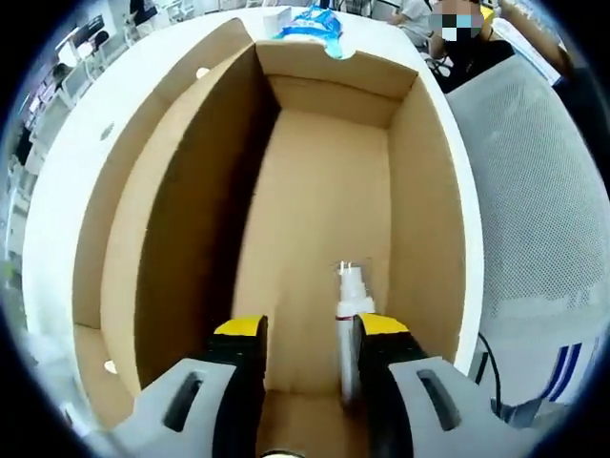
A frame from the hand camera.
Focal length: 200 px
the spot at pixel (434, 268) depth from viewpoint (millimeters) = 101
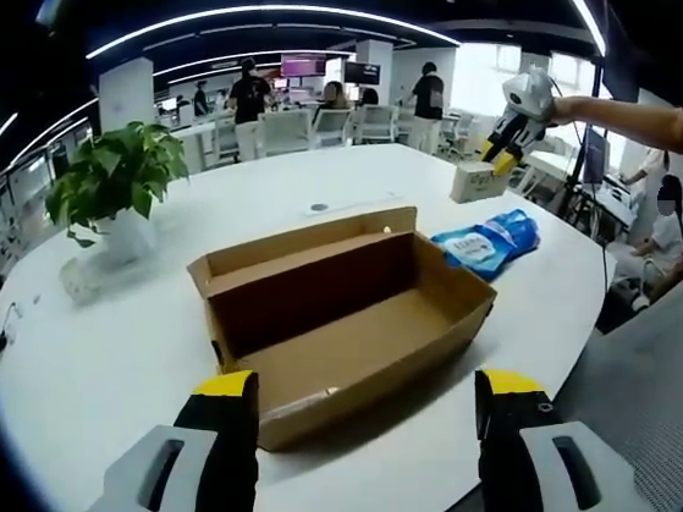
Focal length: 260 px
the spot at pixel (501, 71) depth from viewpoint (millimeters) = 3426
